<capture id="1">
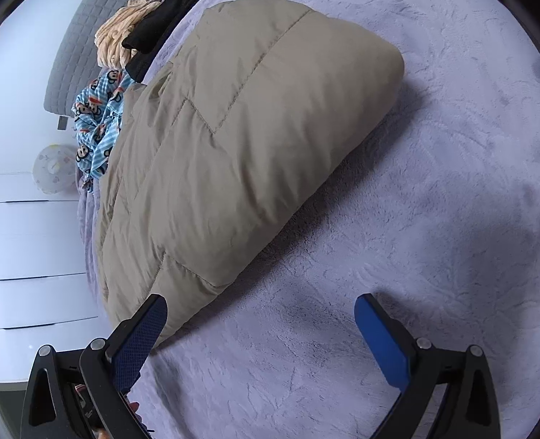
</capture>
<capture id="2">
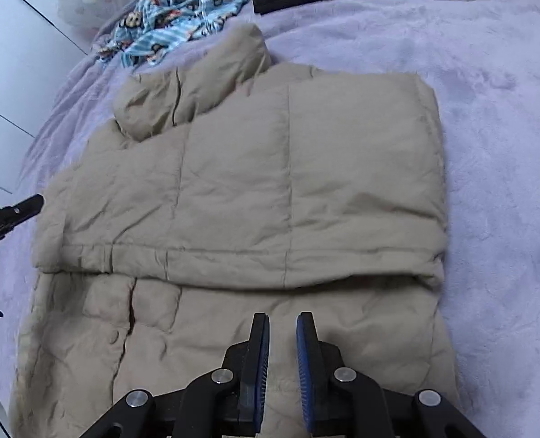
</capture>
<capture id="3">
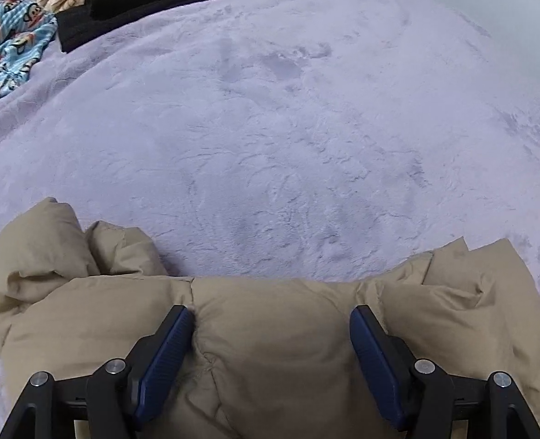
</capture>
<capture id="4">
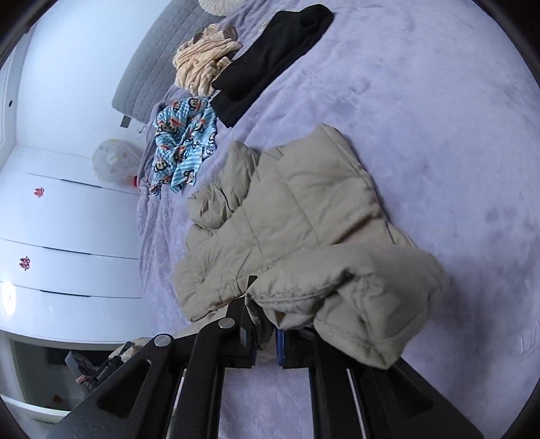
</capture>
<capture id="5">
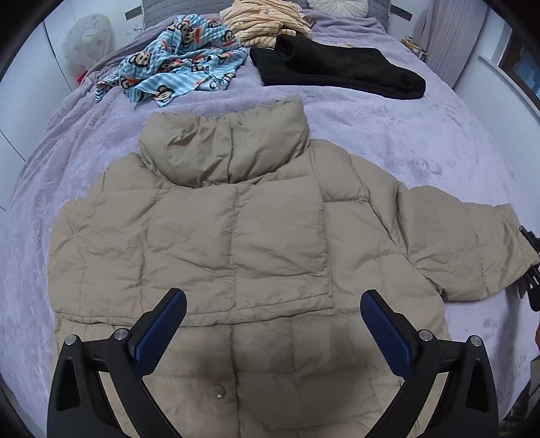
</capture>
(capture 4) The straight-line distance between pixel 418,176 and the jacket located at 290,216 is 19.4 centimeters.
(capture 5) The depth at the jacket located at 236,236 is 20.1 centimeters.
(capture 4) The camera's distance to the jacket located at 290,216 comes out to 30.9 centimeters.
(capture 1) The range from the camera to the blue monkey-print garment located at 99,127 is 50.1 centimeters.
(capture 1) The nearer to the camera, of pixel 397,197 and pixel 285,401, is pixel 397,197.
